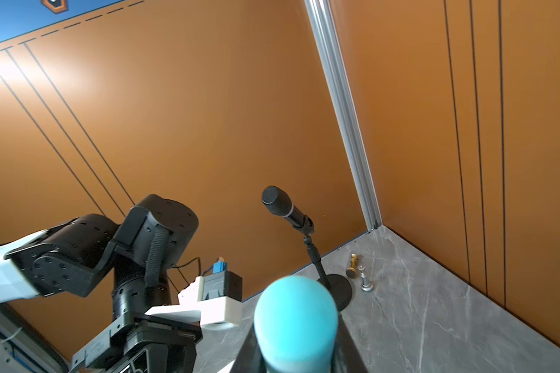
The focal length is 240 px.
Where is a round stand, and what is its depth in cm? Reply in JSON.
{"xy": [340, 288], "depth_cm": 60.8}
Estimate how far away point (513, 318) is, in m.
0.429
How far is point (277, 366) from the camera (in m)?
0.066
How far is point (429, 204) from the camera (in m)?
0.549
